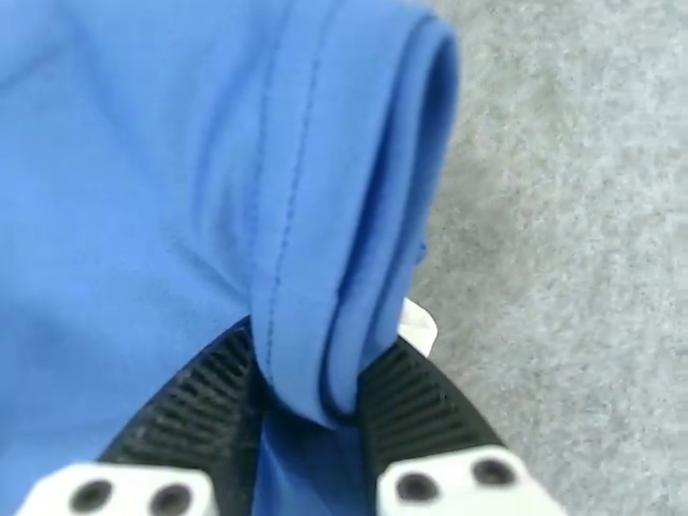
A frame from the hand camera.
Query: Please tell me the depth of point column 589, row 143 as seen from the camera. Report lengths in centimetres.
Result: 17.9cm from the camera.
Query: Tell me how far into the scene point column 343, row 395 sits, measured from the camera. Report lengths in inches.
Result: It's about 4.3in away.
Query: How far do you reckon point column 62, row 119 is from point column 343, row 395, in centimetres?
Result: Estimated: 10.5cm.
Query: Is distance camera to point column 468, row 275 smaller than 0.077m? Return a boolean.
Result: False
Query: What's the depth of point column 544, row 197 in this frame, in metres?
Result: About 0.177m from the camera.
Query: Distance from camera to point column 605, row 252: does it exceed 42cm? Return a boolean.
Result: False
